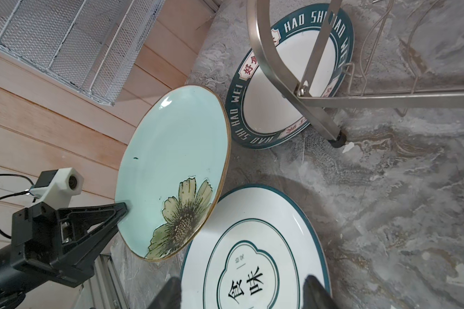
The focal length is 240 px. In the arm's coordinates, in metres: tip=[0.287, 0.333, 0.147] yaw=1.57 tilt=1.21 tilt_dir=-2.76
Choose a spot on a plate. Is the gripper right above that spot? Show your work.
Plate: at (176, 156)
Where the gripper would land: (371, 307)
Error right in the image ≈ -0.155 m
Error up in the image ≈ 0.149 m
Image right, in the arm's axes = (cos(yaw), sin(yaw)) = (cos(1.57), sin(1.57)) = (0.001, 1.000)
Image up, in the arm's axes = (-sin(yaw), cos(yaw)) = (-1.000, 0.001)
Move = error right * image right + error up * image up = -0.155 * (0.001, 1.000) + 0.149 * (-1.000, 0.001) = (-0.149, -0.155) m
New position = tip + move = (0.287, 0.333) + (-0.149, -0.155) = (0.138, 0.178) m
Distance to move = sqrt((-0.149)^2 + (-0.155)^2) = 0.215 m
Lined up (within 0.02 m)? 0.215 >= 0.02, so no
